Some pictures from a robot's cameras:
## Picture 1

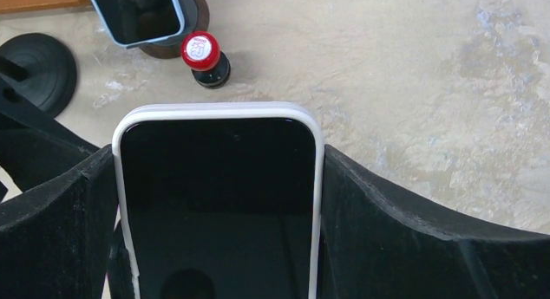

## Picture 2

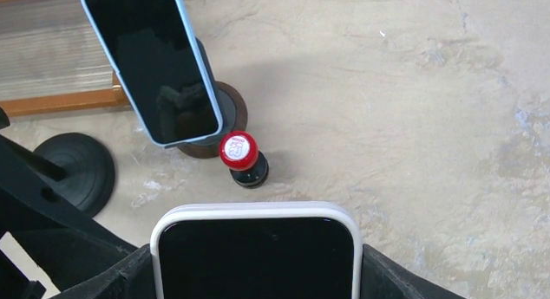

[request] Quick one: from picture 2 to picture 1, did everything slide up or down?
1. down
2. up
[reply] 2. up
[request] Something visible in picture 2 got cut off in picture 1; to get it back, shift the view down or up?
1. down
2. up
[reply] 2. up
